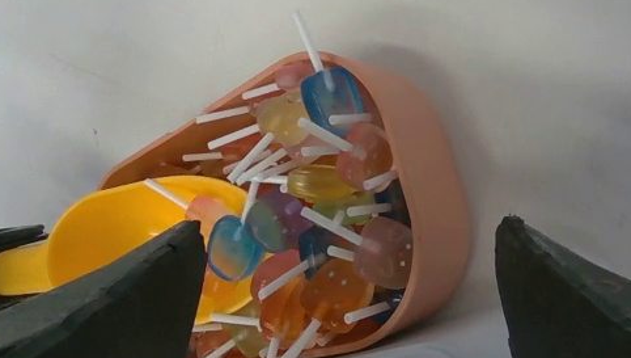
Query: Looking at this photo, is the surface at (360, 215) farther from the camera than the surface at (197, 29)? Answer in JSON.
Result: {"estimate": false}
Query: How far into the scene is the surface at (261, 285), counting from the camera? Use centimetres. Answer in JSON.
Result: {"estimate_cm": 19.6}
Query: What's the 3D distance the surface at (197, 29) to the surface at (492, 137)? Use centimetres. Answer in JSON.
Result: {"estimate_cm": 17.7}
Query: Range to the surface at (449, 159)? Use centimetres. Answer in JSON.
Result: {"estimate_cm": 19.4}
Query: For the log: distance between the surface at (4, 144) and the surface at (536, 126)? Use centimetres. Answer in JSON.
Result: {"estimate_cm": 42.8}
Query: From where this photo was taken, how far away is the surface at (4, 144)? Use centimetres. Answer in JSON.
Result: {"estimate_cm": 46.6}
